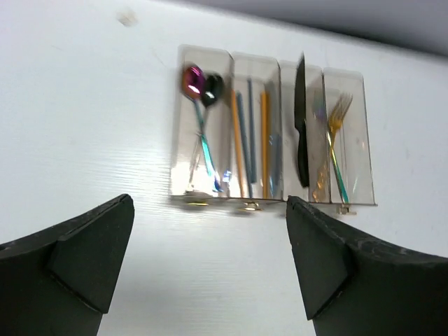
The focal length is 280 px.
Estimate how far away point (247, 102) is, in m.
0.480
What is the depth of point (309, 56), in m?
0.528
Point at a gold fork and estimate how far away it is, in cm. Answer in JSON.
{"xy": [344, 101], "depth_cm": 51.0}
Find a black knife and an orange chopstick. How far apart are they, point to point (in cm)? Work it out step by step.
Black knife: at (299, 91), depth: about 45.1 cm
Orange chopstick: at (234, 98), depth: about 47.5 cm
Offset across the image: about 10.6 cm
Depth offset = 47.5 - 45.1 = 2.4 cm
Distance = sqrt(offset across the image^2 + depth offset^2) = sqrt(10.6^2 + 2.4^2) = 10.9 cm
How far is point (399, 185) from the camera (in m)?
0.517
